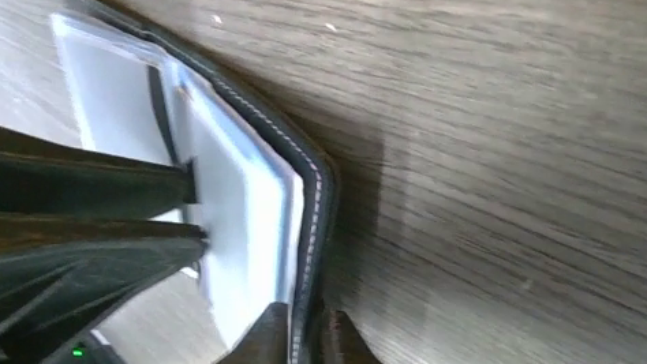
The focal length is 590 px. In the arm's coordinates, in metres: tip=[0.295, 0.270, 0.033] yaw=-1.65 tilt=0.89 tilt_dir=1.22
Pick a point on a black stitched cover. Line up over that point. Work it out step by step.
Black stitched cover: at (315, 217)
Spot straight below the gripper: (305, 312)
Offset right in the picture ≈ -0.003 m
Offset up in the picture ≈ 0.026 m
Picture right, in the arm's axes = (cos(yaw), sin(yaw)) = (cos(-1.65), sin(-1.65)) = (-0.079, -0.997)
Picture up, in the arm's axes = (-sin(yaw), cos(yaw)) = (0.997, -0.079)
Move = offset right · picture right + offset up · picture up = -0.003 · (-0.079, -0.997) + 0.026 · (0.997, -0.079) = (0.026, 0.001) m
Target = tip + move = (0.295, 0.270) + (0.026, 0.001) = (0.321, 0.271) m
Length of the move = √(0.026² + 0.001²) = 0.026 m
Already lined up (within 0.02 m)? 0.026 ≥ 0.02, so no
